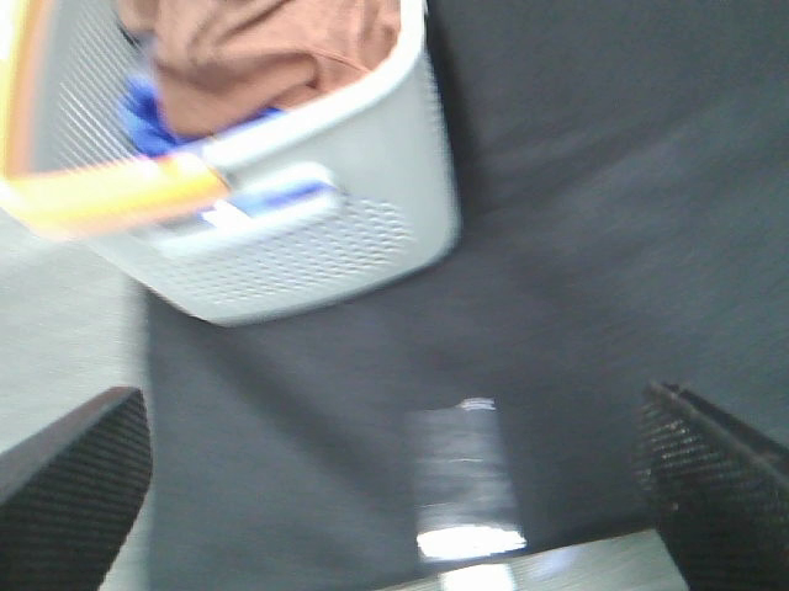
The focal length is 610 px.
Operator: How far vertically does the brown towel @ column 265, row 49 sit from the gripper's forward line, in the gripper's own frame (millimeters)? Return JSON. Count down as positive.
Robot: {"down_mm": -64}
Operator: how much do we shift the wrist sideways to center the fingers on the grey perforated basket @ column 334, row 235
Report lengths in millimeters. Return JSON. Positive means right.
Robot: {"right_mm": -32}
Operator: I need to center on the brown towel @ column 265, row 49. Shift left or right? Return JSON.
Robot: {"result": "left"}
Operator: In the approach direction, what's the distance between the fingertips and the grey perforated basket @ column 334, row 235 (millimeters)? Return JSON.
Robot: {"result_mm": 261}
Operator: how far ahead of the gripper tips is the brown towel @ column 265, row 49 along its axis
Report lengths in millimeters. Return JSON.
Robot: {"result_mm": 365}
